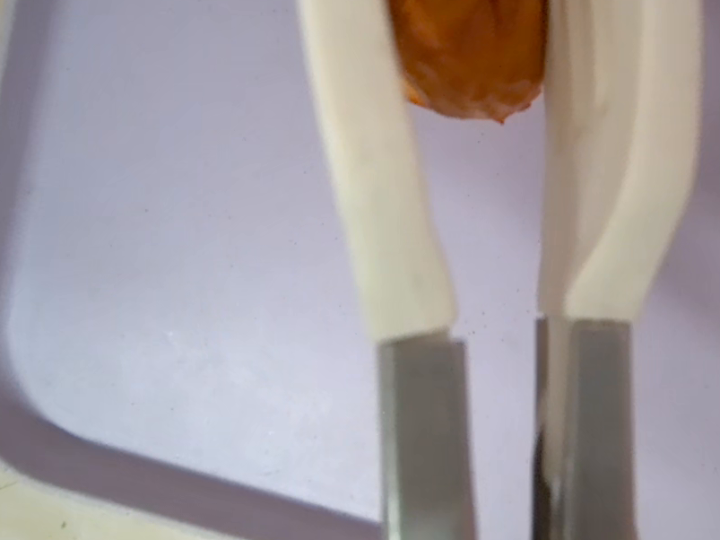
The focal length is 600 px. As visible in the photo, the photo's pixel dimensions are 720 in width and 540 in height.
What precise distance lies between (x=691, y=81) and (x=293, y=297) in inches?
5.55

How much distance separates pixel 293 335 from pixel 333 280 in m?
0.02

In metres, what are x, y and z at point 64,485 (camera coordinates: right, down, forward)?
(-0.078, 0.055, 0.195)

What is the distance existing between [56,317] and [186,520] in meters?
0.07

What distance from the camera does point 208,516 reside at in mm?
193

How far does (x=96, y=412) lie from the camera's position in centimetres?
20.1

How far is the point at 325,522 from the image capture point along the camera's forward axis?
0.19 metres

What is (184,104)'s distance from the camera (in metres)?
0.17

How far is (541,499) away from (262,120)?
0.429 feet

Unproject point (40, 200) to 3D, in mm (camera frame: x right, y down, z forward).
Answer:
(-84, -19, 189)

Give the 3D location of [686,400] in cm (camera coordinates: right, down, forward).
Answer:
(9.8, 3.7, 16.7)

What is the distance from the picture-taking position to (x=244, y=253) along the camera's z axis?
181mm

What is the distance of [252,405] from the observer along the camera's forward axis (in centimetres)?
19.1

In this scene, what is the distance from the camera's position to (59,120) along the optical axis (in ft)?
0.60

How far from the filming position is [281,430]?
0.19 metres

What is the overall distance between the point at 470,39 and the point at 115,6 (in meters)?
0.12

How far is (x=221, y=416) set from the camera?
0.636ft

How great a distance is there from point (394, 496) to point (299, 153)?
0.409 ft
